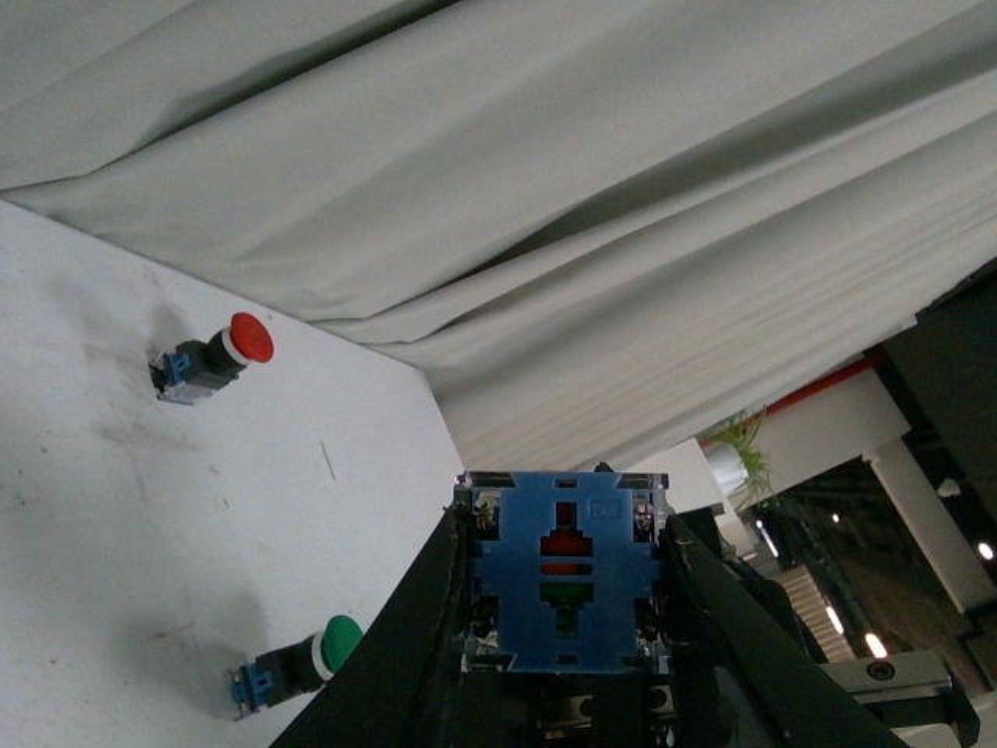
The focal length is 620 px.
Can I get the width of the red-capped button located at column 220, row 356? 0.034 m.
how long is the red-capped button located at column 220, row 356 0.086 m.
